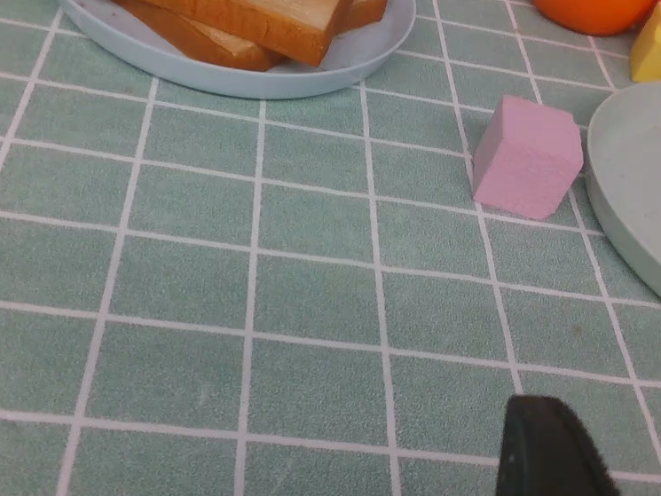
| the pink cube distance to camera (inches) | 12.7 |
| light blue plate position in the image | x=359, y=59 |
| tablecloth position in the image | x=103, y=279 |
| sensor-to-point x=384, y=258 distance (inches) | 11.9 |
